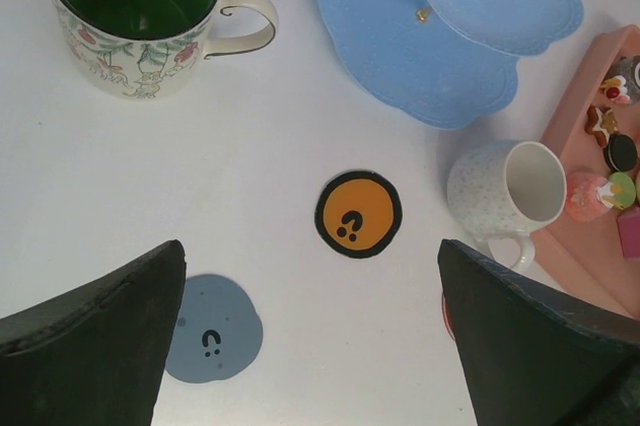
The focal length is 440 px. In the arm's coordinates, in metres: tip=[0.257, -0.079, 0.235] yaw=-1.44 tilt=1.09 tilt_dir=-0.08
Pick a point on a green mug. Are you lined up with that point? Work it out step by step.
Green mug: pixel (139, 1)
Going straight down, the gripper lands at: (210, 264)
Offset right in the image ≈ -0.067 m
Offset up in the image ≈ 0.209 m
Image right, in the arm's axes = (cos(yaw), sin(yaw)) = (cos(-1.44), sin(-1.44)) = (0.130, -0.991)
Image up, in the arm's axes = (-sin(yaw), cos(yaw)) = (0.991, 0.130)
Move = offset right × image right + offset up × image up = -0.067 × (0.130, -0.991) + 0.209 × (0.991, 0.130) = (0.198, 0.094) m
Goal = tip + move = (0.257, -0.079) + (0.198, 0.094) = (0.455, 0.015) m
Length of the move = √(0.198² + 0.094²) = 0.219 m
Lined up (within 0.02 m)? 0.219 ≥ 0.02, so no
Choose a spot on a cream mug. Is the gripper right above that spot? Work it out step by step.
Cream mug: pixel (506, 192)
Going straight down, the gripper lands at: (210, 264)
Offset right in the image ≈ 0.236 m
Offset up in the image ≈ 0.062 m
Image right, in the arm's axes = (cos(yaw), sin(yaw)) = (cos(-1.44), sin(-1.44)) = (0.130, -0.991)
Image up, in the arm's axes = (-sin(yaw), cos(yaw)) = (0.991, 0.130)
Move = offset right × image right + offset up × image up = 0.236 × (0.130, -0.991) + 0.062 × (0.991, 0.130) = (0.092, -0.226) m
Goal = tip + move = (0.257, -0.079) + (0.092, -0.226) = (0.349, -0.305) m
Length of the move = √(0.092² + (-0.226)²) = 0.244 m
Lined up (within 0.02 m)? 0.244 ≥ 0.02, so no
